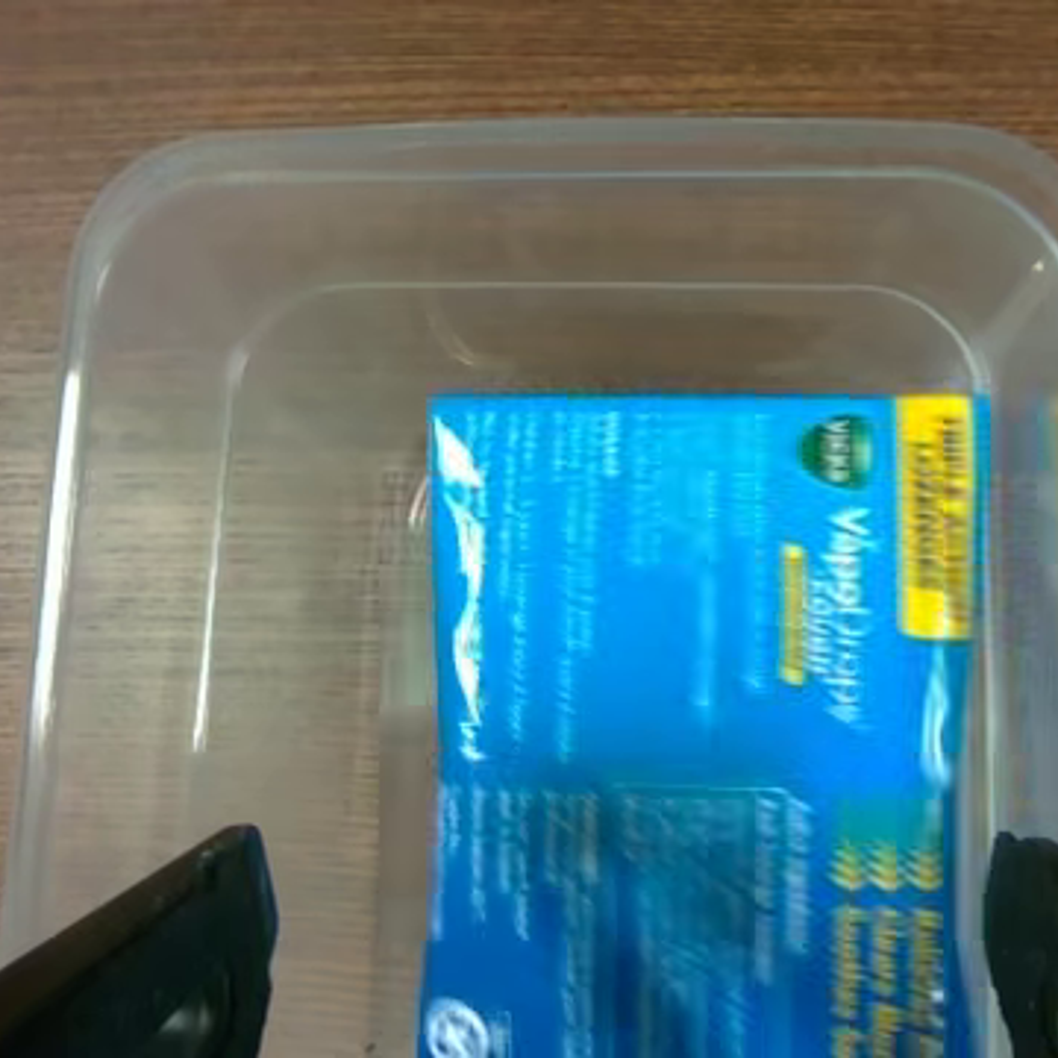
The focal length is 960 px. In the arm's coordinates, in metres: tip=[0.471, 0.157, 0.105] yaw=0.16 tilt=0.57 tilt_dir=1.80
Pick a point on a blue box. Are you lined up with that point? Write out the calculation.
Blue box: pixel (706, 736)
Where the gripper would land: (664, 815)
Offset right in the picture ~ 0.006 m
Offset up in the picture ~ 0.011 m
Picture right, in the arm's axes = (cos(yaw), sin(yaw)) = (cos(0.16), sin(0.16)) = (0.987, 0.159)
Picture up, in the arm's axes = (-sin(yaw), cos(yaw)) = (-0.159, 0.987)
Move = offset right * picture right + offset up * picture up = 0.006 * (0.987, 0.159) + 0.011 * (-0.159, 0.987) = (0.004, 0.012) m
Goal = tip + move = (0.471, 0.157) + (0.004, 0.012) = (0.475, 0.169) m
Length of the move = sqrt(0.004**2 + 0.012**2) = 0.013 m
Lined up (within 0.02 m)? 0.013 < 0.02, so yes
